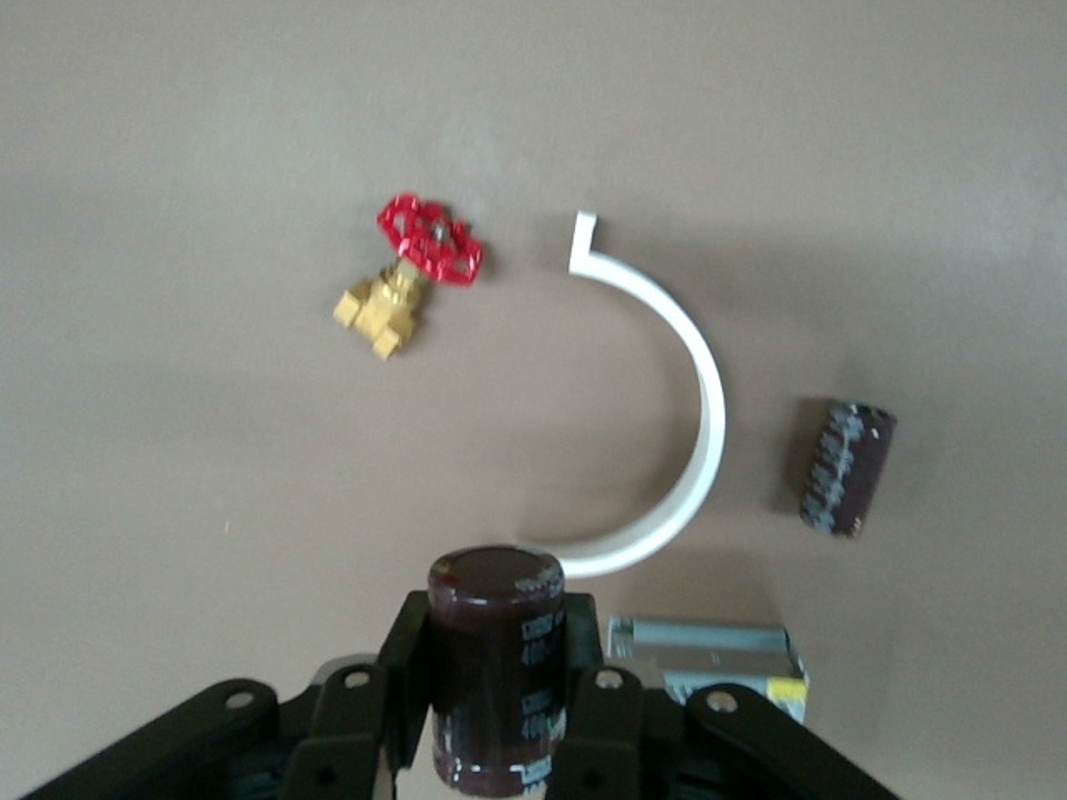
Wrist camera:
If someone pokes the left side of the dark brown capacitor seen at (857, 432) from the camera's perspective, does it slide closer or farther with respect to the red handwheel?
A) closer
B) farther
B
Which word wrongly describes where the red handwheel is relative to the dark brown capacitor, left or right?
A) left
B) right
B
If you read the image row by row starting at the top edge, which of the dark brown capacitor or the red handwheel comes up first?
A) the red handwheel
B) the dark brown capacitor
A
